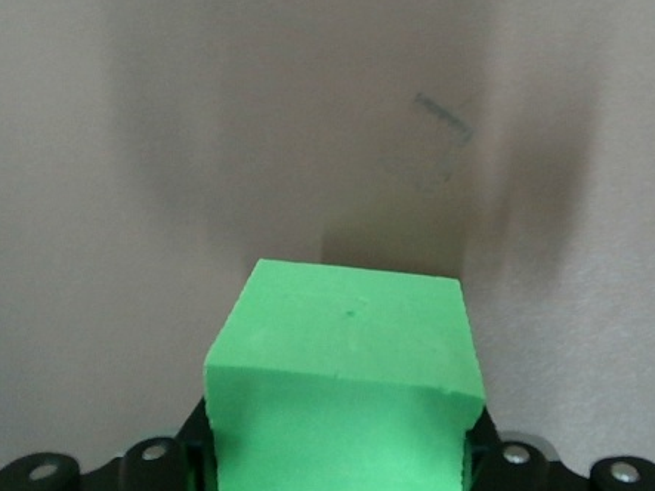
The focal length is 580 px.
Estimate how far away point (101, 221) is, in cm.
19.8
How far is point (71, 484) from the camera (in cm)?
10.8
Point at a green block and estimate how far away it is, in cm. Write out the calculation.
Pixel: (345, 397)
Edges: (207, 406), (480, 408)
Size in pixels = sqrt((480 - 207)^2 + (408 - 406)^2) = 273 px
Actual size: about 6.0 cm
Distance from the camera = focal length * actual size / size in pixels = 580 * 6.0 / 273 = 12.7 cm
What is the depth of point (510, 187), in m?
0.168
